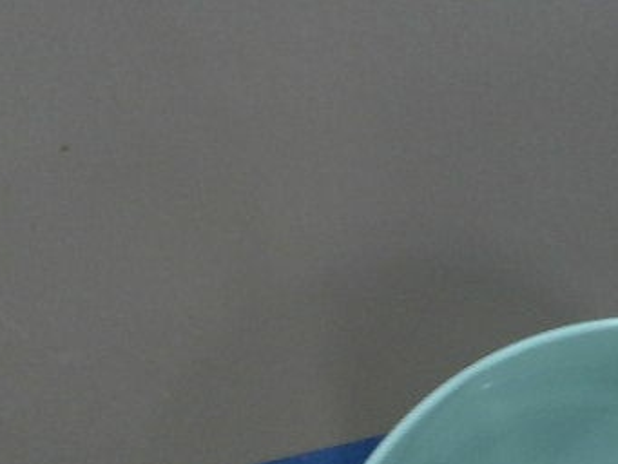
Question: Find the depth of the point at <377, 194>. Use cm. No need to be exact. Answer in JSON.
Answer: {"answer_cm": 19}

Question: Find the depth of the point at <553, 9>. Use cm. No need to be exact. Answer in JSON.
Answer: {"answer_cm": 20}

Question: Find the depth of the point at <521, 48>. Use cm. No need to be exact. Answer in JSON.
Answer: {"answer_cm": 19}

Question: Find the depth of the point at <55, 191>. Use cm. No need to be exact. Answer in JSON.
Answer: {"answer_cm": 19}

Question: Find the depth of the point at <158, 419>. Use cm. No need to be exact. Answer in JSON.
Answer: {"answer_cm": 18}

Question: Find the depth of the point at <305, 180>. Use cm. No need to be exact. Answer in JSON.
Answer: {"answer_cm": 19}

